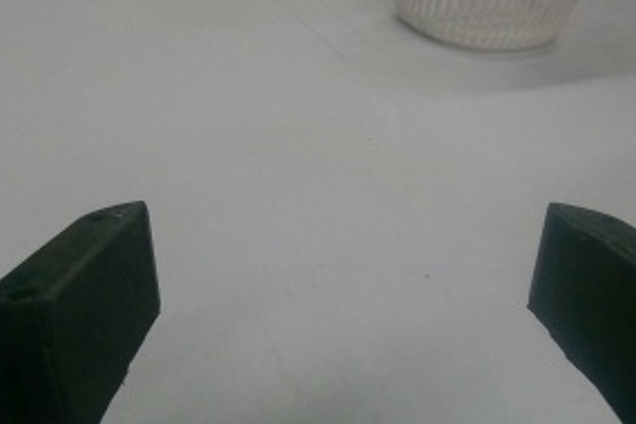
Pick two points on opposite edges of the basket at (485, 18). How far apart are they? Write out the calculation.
Real size ≈ 11.4 cm
Opposite edges: (402, 22), (567, 22)
Size in the image = 567 − 402 = 165 px
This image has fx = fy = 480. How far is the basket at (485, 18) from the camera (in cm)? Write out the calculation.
Depth = focal length × real size / size in the image = 480 × 11.4 / 165 = 33.2 cm
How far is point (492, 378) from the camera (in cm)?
14.8
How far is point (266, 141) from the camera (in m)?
0.222
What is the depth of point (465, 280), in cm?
17.6
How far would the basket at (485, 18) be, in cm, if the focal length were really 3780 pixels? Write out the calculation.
Depth = focal length × real size / size in the image = 3780 × 11.4 / 165 = 261.2 cm
